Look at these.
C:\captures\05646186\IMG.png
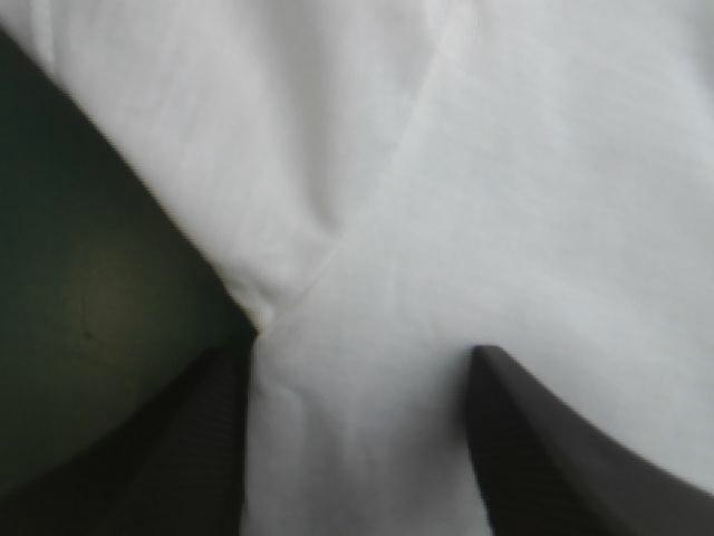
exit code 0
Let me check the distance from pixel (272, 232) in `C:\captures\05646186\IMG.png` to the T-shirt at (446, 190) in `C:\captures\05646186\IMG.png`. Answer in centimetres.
3.8
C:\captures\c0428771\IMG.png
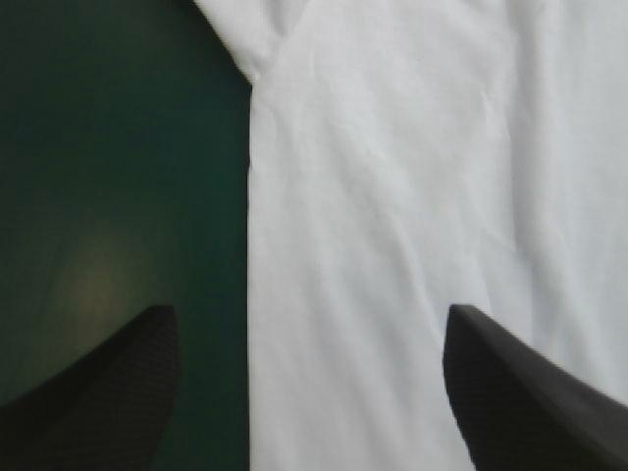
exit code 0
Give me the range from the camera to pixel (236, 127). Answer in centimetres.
24.1
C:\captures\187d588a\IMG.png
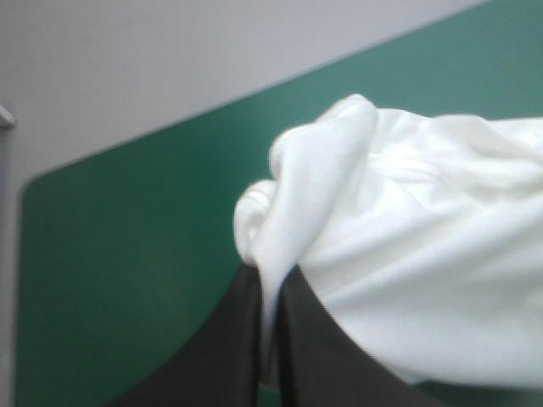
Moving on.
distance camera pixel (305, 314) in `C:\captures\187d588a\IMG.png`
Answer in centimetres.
8.8
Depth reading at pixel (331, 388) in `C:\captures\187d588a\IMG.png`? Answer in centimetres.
6.2
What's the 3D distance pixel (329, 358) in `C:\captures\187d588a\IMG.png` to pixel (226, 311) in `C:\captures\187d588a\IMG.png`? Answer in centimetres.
2.7
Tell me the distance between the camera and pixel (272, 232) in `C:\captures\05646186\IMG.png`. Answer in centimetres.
11.1
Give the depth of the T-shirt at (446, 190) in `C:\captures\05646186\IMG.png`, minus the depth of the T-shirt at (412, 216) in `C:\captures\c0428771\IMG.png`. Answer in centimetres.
-11.8
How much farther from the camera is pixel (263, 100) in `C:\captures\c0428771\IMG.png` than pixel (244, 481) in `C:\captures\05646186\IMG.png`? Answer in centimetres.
11.5
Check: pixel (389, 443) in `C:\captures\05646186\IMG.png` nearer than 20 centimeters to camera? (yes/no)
yes
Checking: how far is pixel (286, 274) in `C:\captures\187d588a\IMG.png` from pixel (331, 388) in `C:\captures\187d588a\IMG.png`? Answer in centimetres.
4.5
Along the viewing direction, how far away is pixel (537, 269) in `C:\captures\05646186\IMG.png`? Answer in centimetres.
11.8
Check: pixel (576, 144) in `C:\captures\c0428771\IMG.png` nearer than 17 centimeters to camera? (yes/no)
no
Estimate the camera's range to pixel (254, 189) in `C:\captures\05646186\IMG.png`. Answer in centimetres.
11.2
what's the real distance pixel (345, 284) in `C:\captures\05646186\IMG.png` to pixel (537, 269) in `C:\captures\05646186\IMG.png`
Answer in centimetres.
4.1
